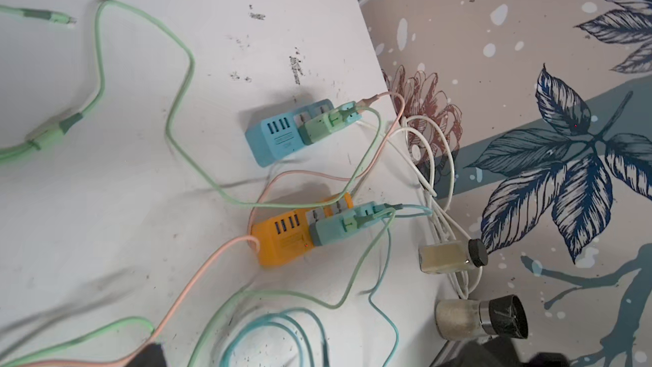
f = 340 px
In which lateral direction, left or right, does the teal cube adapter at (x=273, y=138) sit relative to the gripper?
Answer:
Left.
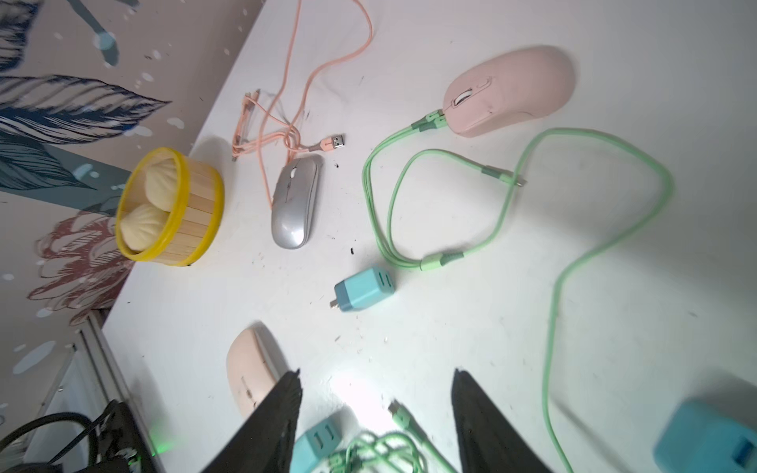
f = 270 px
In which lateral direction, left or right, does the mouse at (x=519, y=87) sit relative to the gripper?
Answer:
Right.
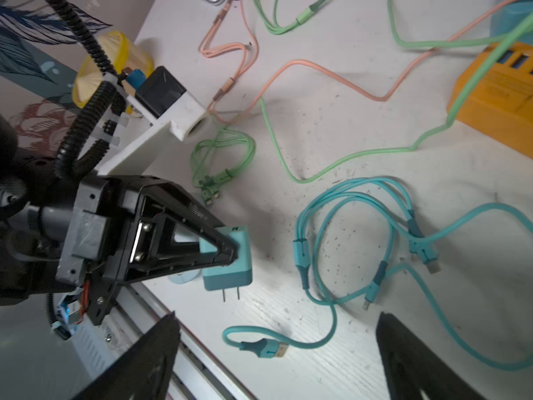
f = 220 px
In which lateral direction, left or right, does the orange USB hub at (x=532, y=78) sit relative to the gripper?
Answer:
Right.
